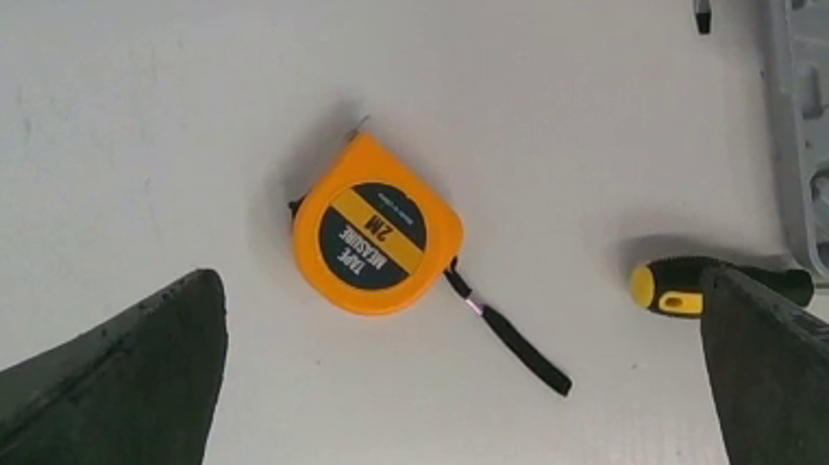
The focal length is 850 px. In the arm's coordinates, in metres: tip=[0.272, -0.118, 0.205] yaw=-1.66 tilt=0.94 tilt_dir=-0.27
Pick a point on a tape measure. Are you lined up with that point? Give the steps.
Tape measure: pixel (377, 233)
Spot straight below the gripper: (361, 255)
Offset right in the image ≈ 0.006 m
Offset up in the image ≈ 0.009 m
Image right, in the arm's axes = (cos(yaw), sin(yaw)) = (cos(-1.66), sin(-1.66)) = (-0.089, -0.996)
Image up, in the arm's axes = (-sin(yaw), cos(yaw)) = (0.996, -0.089)
Move = offset right × image right + offset up × image up = 0.006 × (-0.089, -0.996) + 0.009 × (0.996, -0.089) = (0.008, -0.007) m
Target = tip + move = (0.272, -0.118) + (0.008, -0.007) = (0.280, -0.125) m
Distance to move = √(0.008² + (-0.007)²) = 0.011 m
Lined up (within 0.02 m)? 0.011 < 0.02, so yes
